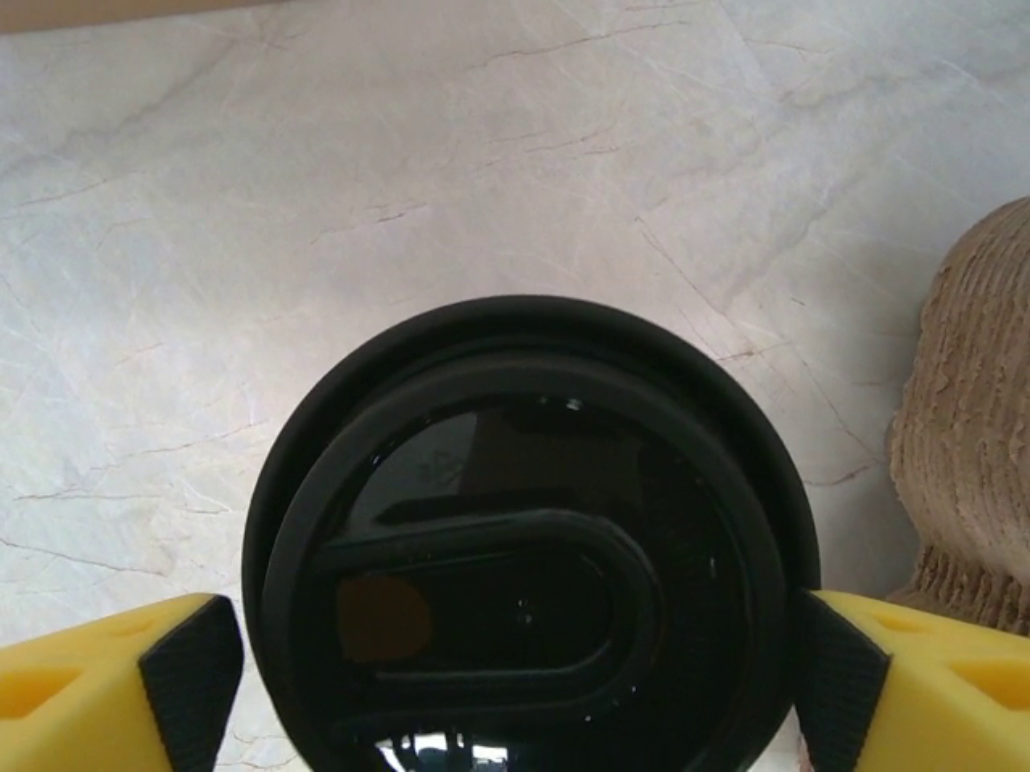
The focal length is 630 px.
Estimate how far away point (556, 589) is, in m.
0.088
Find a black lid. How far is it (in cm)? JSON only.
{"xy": [531, 539], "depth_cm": 8.6}
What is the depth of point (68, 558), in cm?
21.2
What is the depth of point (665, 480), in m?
0.086
